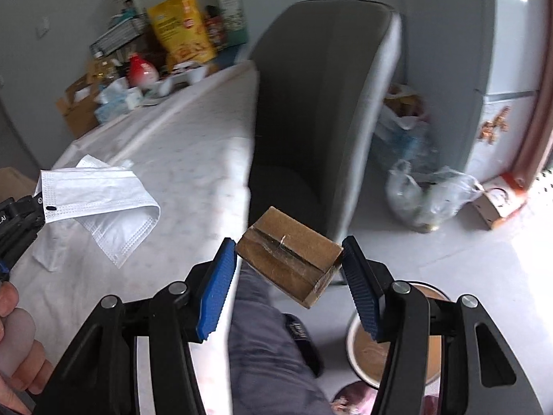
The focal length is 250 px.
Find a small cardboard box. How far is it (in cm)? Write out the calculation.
Position in the image: (289, 257)
Endpoints: (270, 281), (308, 227)
Span in pixels = sqrt((308 - 270)**2 + (281 - 227)**2) = 66 px
Actual span ~ 3.1 cm
Depth = focal length * actual span / span in pixels = 250 * 3.1 / 66 = 11.7 cm
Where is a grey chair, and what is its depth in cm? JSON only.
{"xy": [320, 103], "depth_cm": 49.9}
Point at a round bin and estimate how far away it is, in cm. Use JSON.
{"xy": [371, 351], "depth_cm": 50.3}
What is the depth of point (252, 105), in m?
0.45
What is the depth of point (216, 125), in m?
0.40
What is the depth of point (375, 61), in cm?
28.2
